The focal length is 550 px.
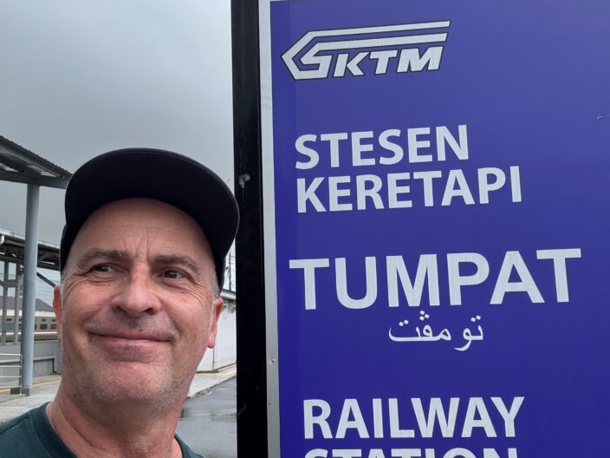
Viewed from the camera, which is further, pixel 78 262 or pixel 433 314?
pixel 433 314

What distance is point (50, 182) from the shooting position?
13.7 m

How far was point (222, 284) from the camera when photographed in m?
1.42

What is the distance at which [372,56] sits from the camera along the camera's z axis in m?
1.60

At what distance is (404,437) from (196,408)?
11.6m

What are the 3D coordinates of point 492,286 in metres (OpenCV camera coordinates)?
(0.50, 0.15, 1.47)

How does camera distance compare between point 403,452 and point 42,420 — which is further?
point 403,452

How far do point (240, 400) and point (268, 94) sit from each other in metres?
0.87

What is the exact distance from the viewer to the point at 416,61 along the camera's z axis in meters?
1.59

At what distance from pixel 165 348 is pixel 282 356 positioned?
0.42m

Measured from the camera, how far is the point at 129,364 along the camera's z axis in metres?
1.10

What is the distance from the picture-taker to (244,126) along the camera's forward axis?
1605 millimetres

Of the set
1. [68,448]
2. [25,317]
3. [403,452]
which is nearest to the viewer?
[68,448]

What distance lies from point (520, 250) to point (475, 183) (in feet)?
0.71

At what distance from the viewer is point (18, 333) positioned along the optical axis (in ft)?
65.1

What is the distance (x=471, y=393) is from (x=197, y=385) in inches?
676

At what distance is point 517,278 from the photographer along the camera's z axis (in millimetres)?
1466

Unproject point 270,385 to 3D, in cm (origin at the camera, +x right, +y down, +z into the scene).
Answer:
(-9, 42, 148)

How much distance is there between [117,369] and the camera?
1104 millimetres

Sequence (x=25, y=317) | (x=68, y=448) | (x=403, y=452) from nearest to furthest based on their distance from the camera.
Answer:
(x=68, y=448), (x=403, y=452), (x=25, y=317)

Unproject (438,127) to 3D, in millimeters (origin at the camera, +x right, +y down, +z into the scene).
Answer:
(377, -283, 1554)

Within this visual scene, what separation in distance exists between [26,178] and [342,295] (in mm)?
13754

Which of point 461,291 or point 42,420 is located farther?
point 461,291
